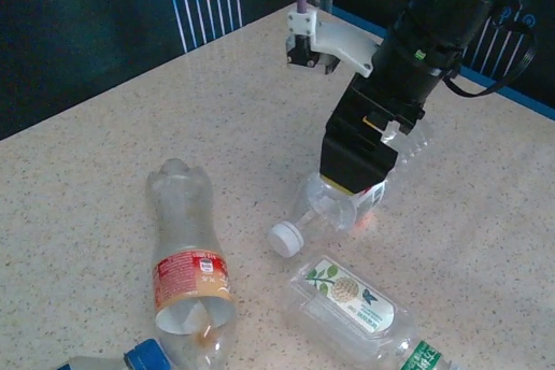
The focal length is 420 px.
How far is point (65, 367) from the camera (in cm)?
28.4
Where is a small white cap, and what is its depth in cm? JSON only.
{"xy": [284, 237], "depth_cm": 38.0}
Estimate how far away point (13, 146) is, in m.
0.474
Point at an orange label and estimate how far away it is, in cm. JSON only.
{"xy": [186, 274], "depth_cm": 32.7}
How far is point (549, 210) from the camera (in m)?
0.487
